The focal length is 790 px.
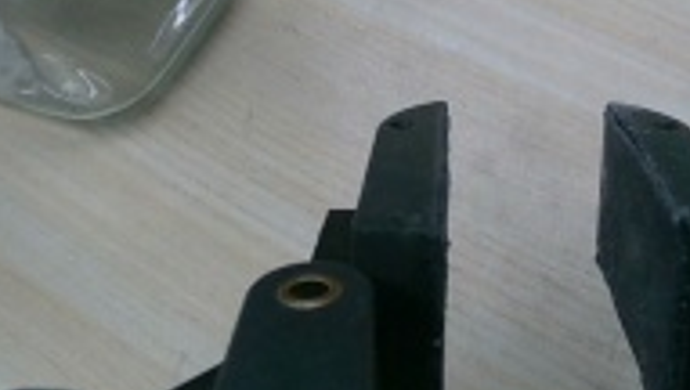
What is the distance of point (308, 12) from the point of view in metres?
0.176

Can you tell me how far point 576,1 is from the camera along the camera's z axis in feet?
0.538

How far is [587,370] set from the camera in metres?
0.131

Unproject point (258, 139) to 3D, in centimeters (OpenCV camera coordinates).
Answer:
(-1.7, -1.2, 16.3)

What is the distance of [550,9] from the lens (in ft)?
0.539

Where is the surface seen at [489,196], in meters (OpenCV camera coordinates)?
(0.028, 0.000, 0.148)

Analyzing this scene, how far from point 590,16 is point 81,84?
11.1 centimetres

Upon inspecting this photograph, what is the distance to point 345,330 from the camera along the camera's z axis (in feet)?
0.220

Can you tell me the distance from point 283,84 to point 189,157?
2.4 cm

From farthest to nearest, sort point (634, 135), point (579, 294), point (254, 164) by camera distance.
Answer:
1. point (254, 164)
2. point (579, 294)
3. point (634, 135)

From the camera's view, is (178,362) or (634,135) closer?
(634,135)

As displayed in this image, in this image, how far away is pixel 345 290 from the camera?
0.237 ft

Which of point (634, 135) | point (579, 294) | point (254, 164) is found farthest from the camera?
point (254, 164)

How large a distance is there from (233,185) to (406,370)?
8.8 cm

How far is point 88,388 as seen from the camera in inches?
5.78

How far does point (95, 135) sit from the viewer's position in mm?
171

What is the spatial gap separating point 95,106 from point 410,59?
2.66 inches

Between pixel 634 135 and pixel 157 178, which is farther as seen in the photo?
pixel 157 178

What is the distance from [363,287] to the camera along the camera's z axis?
0.072m

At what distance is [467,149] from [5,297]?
0.091 m

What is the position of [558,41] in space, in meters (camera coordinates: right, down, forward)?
(0.045, -0.032, 0.160)

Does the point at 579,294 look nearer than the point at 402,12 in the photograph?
Yes
